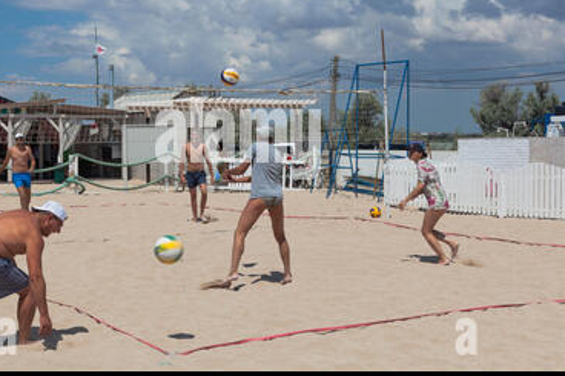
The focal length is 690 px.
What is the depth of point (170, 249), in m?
5.871
